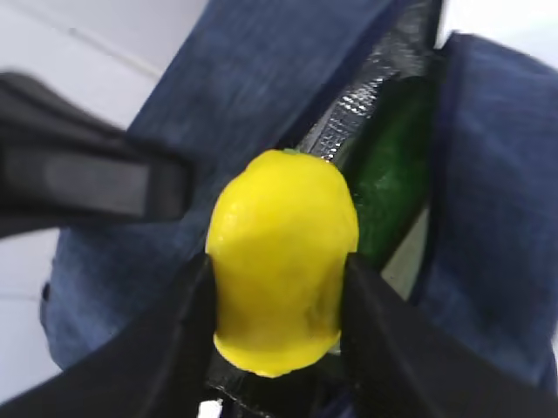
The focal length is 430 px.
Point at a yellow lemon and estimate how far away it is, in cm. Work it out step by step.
Pixel: (283, 234)
Endpoints: (206, 249), (342, 276)
Size in pixels = sqrt((342 - 206)**2 + (276 - 249)**2) = 139 px
True size ~ 3.5 cm
Depth = focal length * true size / size in pixels = 430 * 3.5 / 139 = 10.8 cm
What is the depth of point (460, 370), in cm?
6.7
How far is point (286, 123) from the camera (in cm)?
14.2
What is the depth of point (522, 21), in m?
0.33
